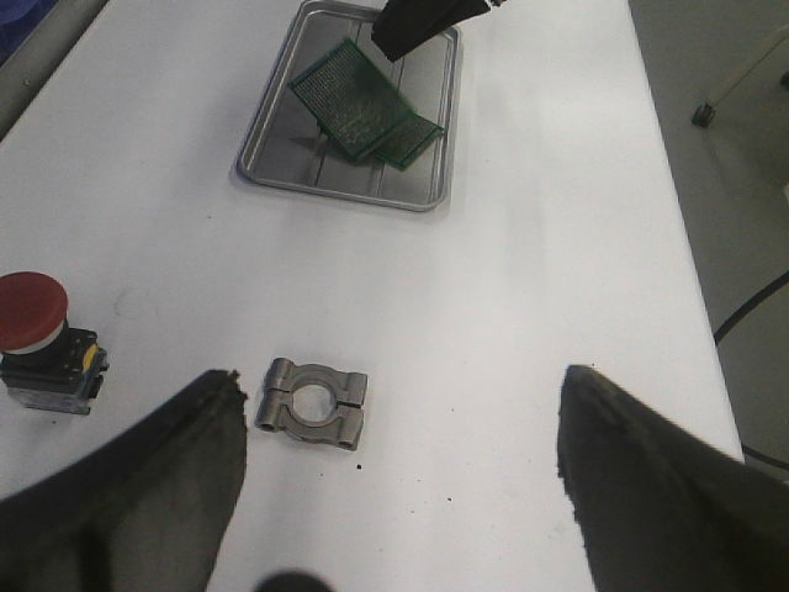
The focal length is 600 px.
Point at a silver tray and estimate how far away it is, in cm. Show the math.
Location: (286, 153)
Edges: (268, 87), (451, 120)
Span in pixels = √((451 − 268)² + (120 − 87)²) = 186 px
Actual span ≈ 14.6 cm
Distance from the camera = focal length × actual span ÷ span in pixels = 600 × 14.6 ÷ 186 = 47.1 cm
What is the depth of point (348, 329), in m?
0.36
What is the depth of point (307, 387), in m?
0.33
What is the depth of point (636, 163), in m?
0.48
